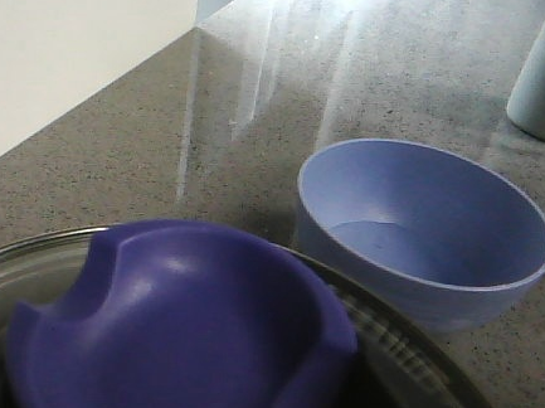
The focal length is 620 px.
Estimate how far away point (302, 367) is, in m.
0.103
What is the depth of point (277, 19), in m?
0.792
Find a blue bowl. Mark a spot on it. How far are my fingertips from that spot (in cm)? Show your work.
Where the fingertips would meet: at (186, 373), depth ≈ 11.6 cm
Blue bowl: at (409, 218), depth ≈ 43.5 cm
Forward = object depth - fingertip depth = 43.5 - 11.6 = 31.9 cm
Right of the fingertips ≈ 15.5 cm
Down from the fingertips ≈ -1.8 cm
Straight-line distance = sqrt(forward^2 + right^2 + down^2) = sqrt(31.9^2 + 15.5^2 + (-1.8)^2) = 35.5 cm
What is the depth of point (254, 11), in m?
0.808
